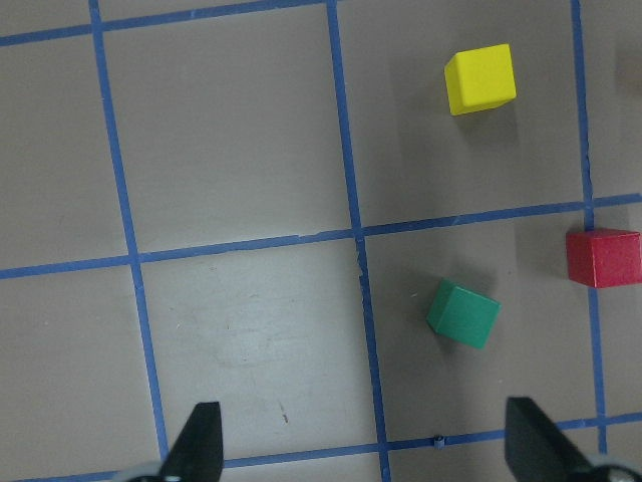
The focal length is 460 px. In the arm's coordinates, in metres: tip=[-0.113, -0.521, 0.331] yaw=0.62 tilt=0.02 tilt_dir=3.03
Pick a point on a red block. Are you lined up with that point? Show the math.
Red block: pixel (603, 256)
Where the gripper would land: (341, 268)
Offset right in the picture ≈ 0.251 m
Offset up in the picture ≈ 0.015 m
Picture right, in the arm's axes = (cos(yaw), sin(yaw)) = (cos(0.62), sin(0.62)) = (0.814, 0.581)
Picture up, in the arm's axes = (-sin(yaw), cos(yaw)) = (-0.581, 0.814)
Move = offset right · picture right + offset up · picture up = 0.251 · (0.814, 0.581) + 0.015 · (-0.581, 0.814) = (0.196, 0.158) m
Target = tip + move = (-0.113, -0.521) + (0.196, 0.158) = (0.083, -0.363) m
Length of the move = √(0.196² + 0.158²) = 0.252 m
Lined up (within 0.02 m)? 0.252 ≥ 0.02, so no
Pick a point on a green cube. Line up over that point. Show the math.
Green cube: pixel (462, 315)
Where the gripper would land: (341, 268)
Offset right in the picture ≈ 0.119 m
Offset up in the picture ≈ -0.042 m
Picture right, in the arm's axes = (cos(yaw), sin(yaw)) = (cos(0.62), sin(0.62)) = (0.814, 0.581)
Picture up, in the arm's axes = (-sin(yaw), cos(yaw)) = (-0.581, 0.814)
Move = offset right · picture right + offset up · picture up = 0.119 · (0.814, 0.581) + (-0.042) · (-0.581, 0.814) = (0.121, 0.035) m
Target = tip + move = (-0.113, -0.521) + (0.121, 0.035) = (0.008, -0.486) m
Length of the move = √(0.121² + 0.035²) = 0.126 m
Lined up already (within 0.02 m)? 0.126 ≥ 0.02, so no
